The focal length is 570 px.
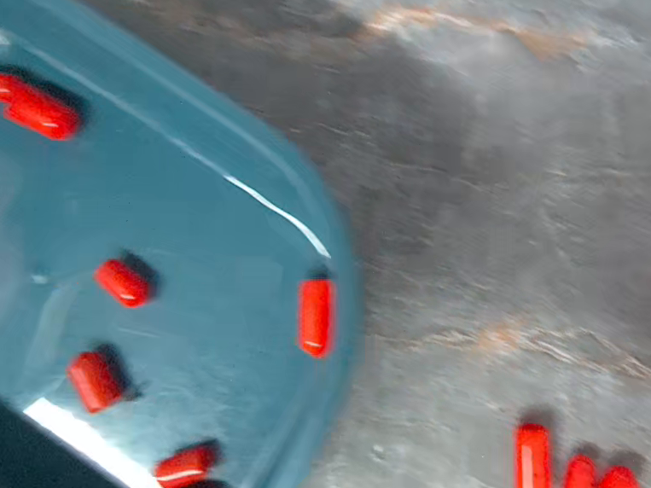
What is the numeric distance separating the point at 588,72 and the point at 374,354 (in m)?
0.12

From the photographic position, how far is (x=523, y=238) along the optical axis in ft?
0.62

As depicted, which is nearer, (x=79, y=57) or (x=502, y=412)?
(x=502, y=412)

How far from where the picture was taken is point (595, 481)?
179 millimetres

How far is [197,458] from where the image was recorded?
0.20 metres

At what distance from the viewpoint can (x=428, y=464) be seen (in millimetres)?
193

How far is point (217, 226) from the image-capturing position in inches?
8.34

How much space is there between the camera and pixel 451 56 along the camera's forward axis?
200 mm

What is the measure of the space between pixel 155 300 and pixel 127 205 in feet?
0.11

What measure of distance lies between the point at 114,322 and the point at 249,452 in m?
0.07

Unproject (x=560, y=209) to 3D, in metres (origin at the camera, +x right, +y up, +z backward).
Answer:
(0.081, 0.011, -0.188)

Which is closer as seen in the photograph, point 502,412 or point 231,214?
point 502,412

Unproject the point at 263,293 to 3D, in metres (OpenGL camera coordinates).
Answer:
(-0.020, -0.016, -0.206)

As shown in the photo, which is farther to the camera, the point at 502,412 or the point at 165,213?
the point at 165,213

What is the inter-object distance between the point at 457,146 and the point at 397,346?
0.226ft

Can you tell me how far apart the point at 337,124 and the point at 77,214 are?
9.9 centimetres

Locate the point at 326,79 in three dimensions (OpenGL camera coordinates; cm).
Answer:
(0.2, 5.6, -21.0)

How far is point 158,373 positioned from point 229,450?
0.116 feet

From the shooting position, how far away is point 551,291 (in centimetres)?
18.7

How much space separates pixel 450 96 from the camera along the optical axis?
0.20 metres

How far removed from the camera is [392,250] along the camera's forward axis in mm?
201
